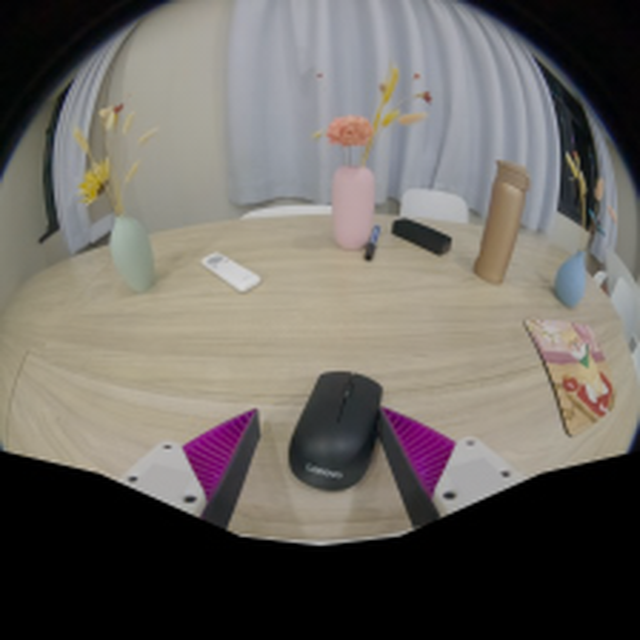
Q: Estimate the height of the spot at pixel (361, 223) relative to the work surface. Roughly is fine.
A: 52 mm
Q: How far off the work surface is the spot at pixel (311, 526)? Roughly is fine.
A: 0 mm
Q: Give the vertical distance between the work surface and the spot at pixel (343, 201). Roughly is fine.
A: 90 mm
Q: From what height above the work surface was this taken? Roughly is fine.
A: 193 mm
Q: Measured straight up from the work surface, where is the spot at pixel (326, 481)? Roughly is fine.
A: 29 mm
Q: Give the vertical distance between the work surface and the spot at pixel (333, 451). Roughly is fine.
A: 43 mm
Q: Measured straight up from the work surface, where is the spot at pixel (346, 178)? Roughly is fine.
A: 128 mm
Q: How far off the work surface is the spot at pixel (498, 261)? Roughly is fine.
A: 46 mm
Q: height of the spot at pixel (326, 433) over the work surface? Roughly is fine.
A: 46 mm
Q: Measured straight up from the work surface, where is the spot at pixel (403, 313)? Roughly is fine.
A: 0 mm
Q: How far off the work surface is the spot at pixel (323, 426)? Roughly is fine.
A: 45 mm
